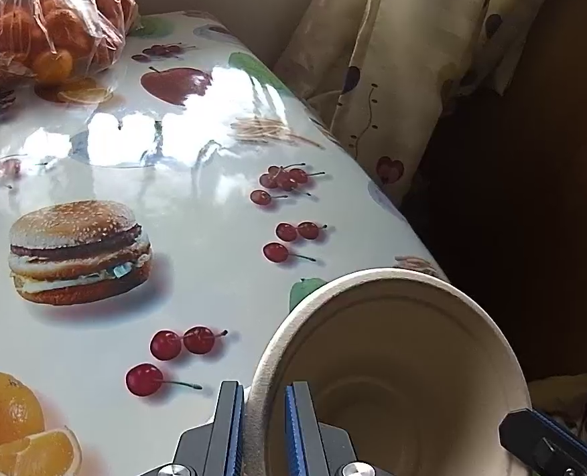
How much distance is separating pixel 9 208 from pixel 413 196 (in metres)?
0.70

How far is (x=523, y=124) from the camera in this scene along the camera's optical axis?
0.83 m

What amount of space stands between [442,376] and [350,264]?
0.16 m

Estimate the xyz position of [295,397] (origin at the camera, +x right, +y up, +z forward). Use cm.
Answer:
(0.1, -4.4, 10.9)

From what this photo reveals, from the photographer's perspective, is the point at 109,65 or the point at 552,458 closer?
the point at 552,458

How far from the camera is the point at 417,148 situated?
1.946ft

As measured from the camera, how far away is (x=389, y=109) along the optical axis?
0.57m

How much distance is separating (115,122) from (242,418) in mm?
312

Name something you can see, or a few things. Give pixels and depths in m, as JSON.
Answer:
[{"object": "bowl", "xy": [397, 376], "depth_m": 0.176}, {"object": "bench", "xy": [102, 162], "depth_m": 0.296}]

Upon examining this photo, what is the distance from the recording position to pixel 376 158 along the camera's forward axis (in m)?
0.60

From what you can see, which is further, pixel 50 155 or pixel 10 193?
pixel 50 155

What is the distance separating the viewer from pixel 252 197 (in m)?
0.34

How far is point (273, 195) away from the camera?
347mm

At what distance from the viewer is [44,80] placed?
12.74 inches

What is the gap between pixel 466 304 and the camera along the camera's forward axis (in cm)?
16.3

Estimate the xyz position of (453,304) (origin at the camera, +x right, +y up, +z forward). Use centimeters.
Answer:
(6.8, -2.6, 16.4)

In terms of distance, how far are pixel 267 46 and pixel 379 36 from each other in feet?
0.95

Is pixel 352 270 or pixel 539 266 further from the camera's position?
pixel 539 266
